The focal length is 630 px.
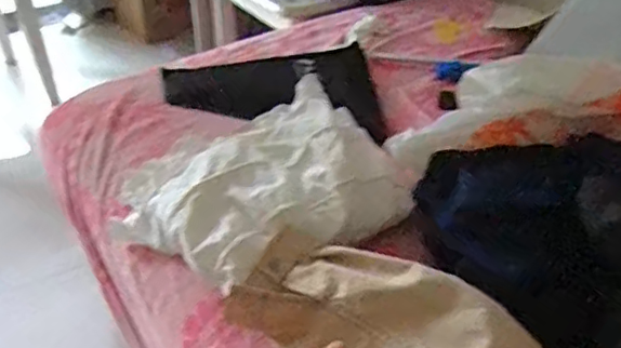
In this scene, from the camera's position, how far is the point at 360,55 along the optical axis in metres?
1.011

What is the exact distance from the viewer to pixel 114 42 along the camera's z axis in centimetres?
218.5

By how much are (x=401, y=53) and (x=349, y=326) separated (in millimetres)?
611

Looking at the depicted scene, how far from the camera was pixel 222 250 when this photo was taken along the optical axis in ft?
2.020

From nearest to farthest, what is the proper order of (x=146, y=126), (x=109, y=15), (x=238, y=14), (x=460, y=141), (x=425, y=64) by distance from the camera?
1. (x=460, y=141)
2. (x=146, y=126)
3. (x=425, y=64)
4. (x=238, y=14)
5. (x=109, y=15)

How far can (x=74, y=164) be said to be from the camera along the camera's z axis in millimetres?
875

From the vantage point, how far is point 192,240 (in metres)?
0.635

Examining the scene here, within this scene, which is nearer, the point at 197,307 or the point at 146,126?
the point at 197,307

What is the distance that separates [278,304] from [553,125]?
1.155 feet

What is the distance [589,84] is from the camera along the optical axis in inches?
25.41

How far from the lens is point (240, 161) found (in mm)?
694

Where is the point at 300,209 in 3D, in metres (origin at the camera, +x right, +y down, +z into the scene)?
(-0.011, 0.036, 0.648)

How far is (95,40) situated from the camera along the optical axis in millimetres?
2168

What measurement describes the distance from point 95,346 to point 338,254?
30.48 inches

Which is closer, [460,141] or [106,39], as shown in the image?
[460,141]

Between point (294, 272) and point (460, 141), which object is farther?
point (460, 141)

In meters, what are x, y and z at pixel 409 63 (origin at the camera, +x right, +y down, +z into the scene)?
(0.161, -0.180, 1.022)

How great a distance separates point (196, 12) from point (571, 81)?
1.107 m

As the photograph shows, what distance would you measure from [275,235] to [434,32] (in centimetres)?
65.5

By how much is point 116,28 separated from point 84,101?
4.229ft

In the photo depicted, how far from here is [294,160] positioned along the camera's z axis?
28.85 inches

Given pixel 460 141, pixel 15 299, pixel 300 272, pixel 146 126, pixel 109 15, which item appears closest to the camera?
pixel 300 272

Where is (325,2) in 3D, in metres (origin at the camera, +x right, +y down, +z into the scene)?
(0.029, -0.339, 1.240)
